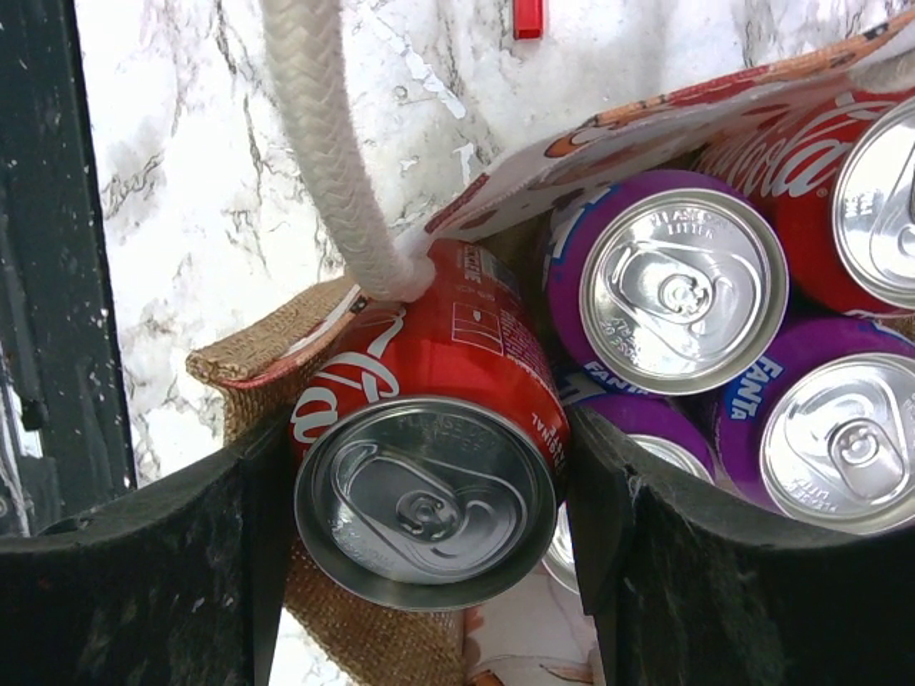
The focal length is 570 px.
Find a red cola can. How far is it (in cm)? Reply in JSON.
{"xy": [431, 429], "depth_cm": 10.7}
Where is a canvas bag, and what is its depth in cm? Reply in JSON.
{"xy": [262, 365], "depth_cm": 11.0}
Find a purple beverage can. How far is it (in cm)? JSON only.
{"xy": [815, 425], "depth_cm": 15.2}
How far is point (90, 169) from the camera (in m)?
0.264
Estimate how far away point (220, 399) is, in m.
0.286
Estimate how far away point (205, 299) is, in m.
0.275
